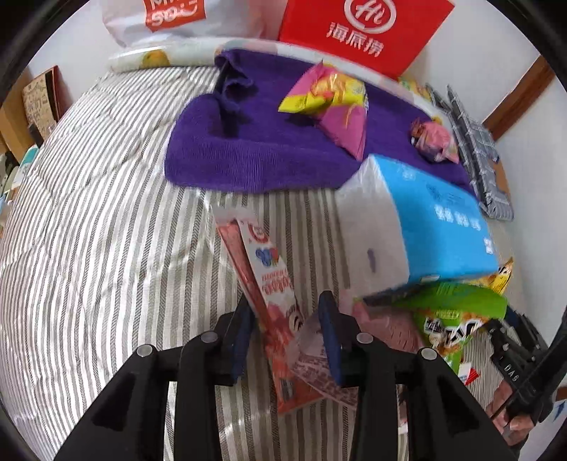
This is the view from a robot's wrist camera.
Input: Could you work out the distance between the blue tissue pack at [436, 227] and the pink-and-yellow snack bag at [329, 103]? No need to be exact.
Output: 138 millimetres
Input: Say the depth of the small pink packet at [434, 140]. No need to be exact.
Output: 213 millimetres
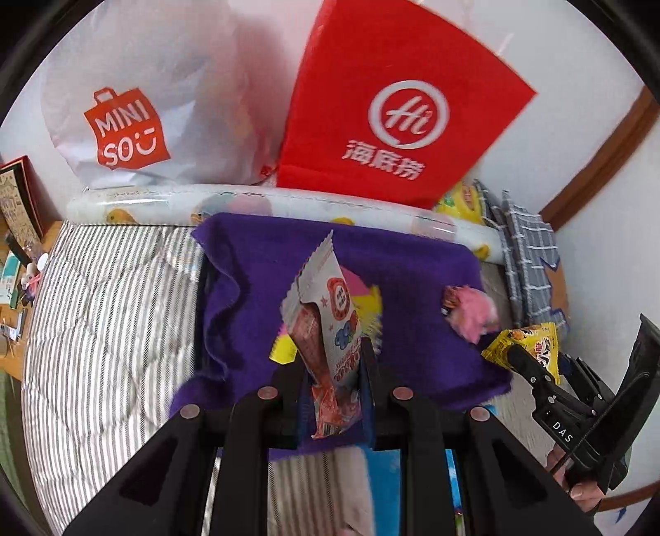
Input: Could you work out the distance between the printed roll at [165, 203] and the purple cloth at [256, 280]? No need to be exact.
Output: 123 millimetres
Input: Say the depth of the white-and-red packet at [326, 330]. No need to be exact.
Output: 91 millimetres
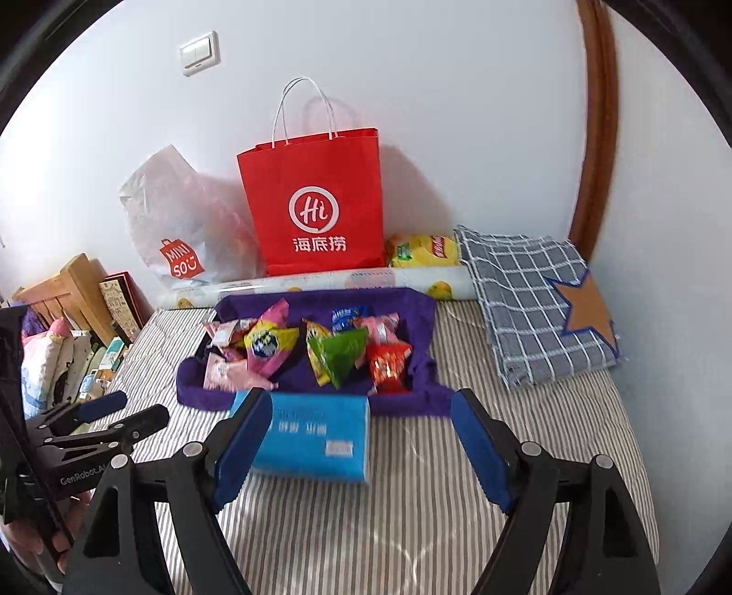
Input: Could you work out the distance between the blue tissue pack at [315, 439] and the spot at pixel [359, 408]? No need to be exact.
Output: 56 millimetres
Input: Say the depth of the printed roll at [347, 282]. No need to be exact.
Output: 464 millimetres
